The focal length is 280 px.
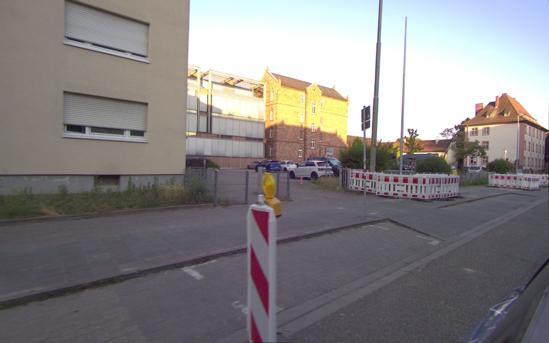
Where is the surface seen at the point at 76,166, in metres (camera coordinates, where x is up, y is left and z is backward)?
(0.06, 6.19, -9.03)

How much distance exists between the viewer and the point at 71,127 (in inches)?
369

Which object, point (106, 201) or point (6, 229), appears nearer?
point (6, 229)

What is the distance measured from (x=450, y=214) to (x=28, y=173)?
12.8 metres

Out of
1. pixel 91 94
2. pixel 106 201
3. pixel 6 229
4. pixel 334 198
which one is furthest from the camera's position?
pixel 334 198

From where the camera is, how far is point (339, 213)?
822 cm

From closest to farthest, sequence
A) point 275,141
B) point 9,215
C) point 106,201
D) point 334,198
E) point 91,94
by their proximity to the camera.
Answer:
point 9,215 → point 106,201 → point 91,94 → point 334,198 → point 275,141

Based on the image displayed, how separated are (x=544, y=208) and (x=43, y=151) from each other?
18.0 metres

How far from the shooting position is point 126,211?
7.16 metres

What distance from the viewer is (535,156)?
64.4m

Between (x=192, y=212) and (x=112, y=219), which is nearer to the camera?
(x=112, y=219)

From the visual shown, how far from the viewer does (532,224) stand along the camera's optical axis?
7779 millimetres

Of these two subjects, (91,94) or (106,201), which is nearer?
(106,201)

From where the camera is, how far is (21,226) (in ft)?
18.4

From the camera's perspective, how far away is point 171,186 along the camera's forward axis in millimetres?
9379

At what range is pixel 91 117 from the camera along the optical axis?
935 cm

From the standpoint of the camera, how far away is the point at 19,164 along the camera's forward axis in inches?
323

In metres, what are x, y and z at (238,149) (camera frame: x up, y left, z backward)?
(3.47, 6.19, -53.60)

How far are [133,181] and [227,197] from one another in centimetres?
348

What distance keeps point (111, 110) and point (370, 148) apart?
47.6ft

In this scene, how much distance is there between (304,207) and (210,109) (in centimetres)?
4449

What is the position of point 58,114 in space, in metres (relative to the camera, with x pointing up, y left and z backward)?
(1.57, 6.51, -8.69)

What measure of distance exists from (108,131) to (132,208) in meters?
4.11
